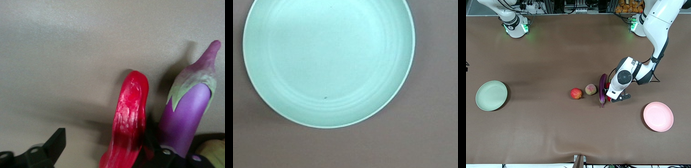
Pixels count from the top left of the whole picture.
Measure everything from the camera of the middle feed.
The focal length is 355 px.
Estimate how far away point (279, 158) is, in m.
0.548
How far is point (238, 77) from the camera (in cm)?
50.7
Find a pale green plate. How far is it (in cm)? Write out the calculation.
Position in the image: (328, 43)
Edges: (242, 42), (415, 42)
Size in pixels = 415 − 242 = 173 px
True size ≈ 22.7 cm
Distance from the camera = focal length × true size / size in pixels = 355 × 22.7 / 173 = 46.6 cm
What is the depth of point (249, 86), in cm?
51.1
